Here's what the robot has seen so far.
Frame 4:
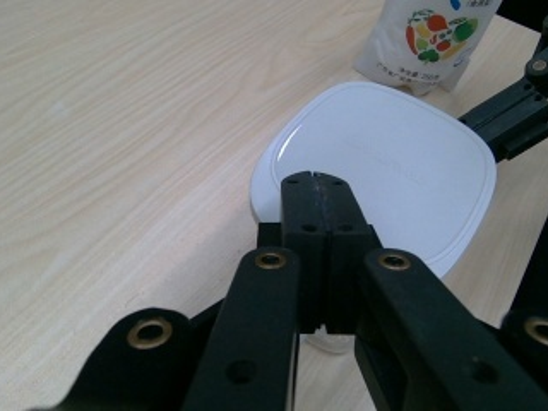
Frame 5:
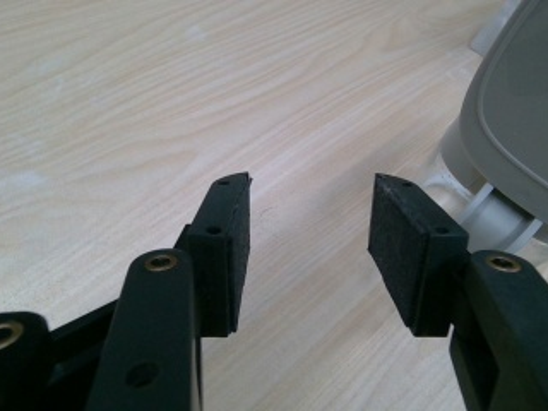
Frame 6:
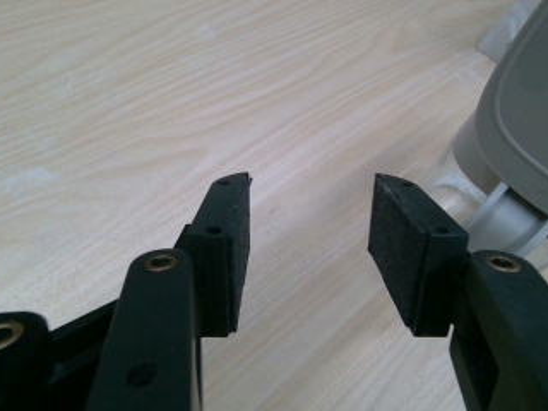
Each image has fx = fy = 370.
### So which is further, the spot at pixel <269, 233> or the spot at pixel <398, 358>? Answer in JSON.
{"result": "spot at pixel <269, 233>"}

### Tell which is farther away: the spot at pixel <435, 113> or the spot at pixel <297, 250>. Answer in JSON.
{"result": "spot at pixel <435, 113>"}

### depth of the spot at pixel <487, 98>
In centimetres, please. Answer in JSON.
{"result_cm": 11.4}

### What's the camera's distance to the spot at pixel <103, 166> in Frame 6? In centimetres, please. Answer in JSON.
{"result_cm": 22.0}

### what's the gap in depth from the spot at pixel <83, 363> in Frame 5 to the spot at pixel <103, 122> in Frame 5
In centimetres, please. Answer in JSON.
{"result_cm": 17.4}

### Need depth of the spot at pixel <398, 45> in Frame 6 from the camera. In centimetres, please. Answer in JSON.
{"result_cm": 32.8}

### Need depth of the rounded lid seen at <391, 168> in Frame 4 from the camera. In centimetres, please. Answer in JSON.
{"result_cm": 12.2}

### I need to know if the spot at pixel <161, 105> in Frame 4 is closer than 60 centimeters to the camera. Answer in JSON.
{"result": true}

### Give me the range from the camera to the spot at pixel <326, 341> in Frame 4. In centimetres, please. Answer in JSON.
{"result_cm": 20.1}

